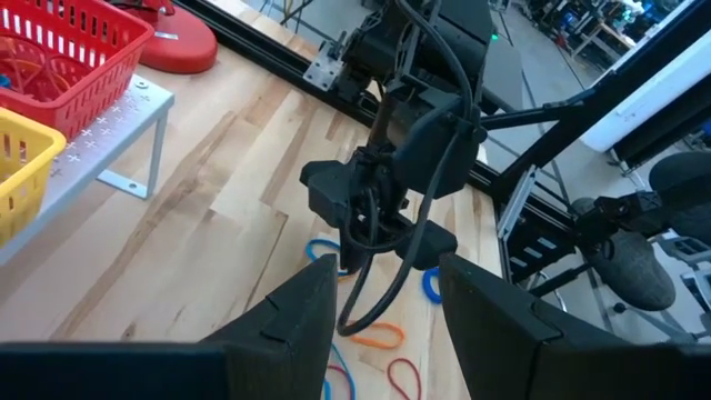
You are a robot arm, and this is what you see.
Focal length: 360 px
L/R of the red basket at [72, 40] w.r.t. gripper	left
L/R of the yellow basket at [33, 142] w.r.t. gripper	left
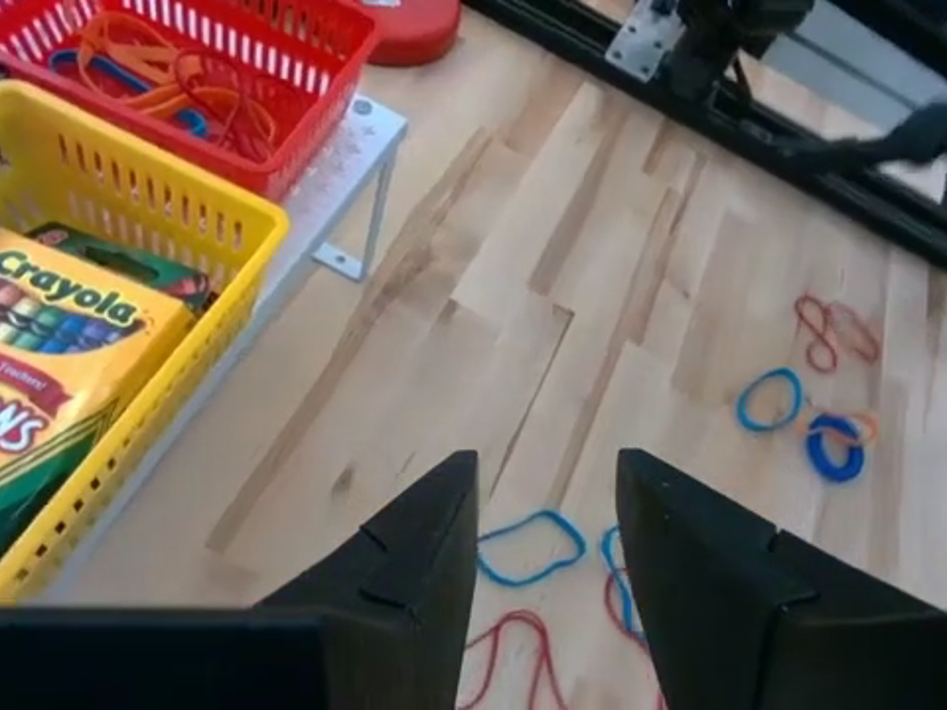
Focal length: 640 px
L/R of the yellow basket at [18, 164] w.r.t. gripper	left
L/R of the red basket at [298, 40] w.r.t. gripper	left
